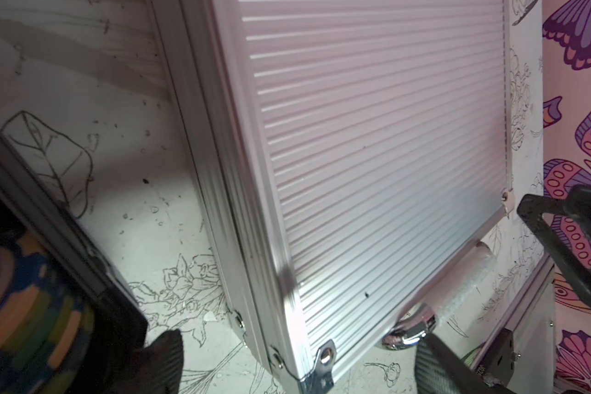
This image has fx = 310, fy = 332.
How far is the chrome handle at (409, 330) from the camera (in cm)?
14.5
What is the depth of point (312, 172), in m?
0.11
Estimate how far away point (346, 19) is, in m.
0.12
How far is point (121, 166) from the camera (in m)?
0.13
